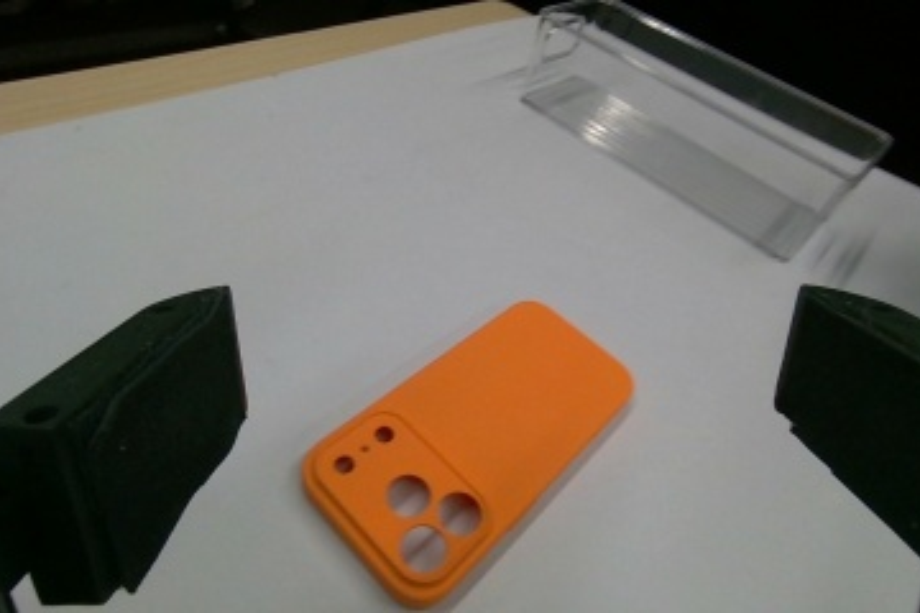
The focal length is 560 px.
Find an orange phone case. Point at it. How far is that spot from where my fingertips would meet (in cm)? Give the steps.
Where the fingertips would meet: pixel (524, 316), depth ≈ 11.2 cm
Orange phone case: pixel (428, 476), depth ≈ 21.8 cm
Ahead = object depth - fingertip depth = 21.8 - 11.2 = 10.6 cm
Right of the fingertips ≈ -2.8 cm
Down from the fingertips ≈ 6.5 cm
Total distance = √(ahead² + right² + down²) = √(10.6² + (-2.8)² + 6.5²) = 12.7 cm
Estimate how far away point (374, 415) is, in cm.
23.2
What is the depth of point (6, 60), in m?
1.429
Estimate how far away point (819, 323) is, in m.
0.084
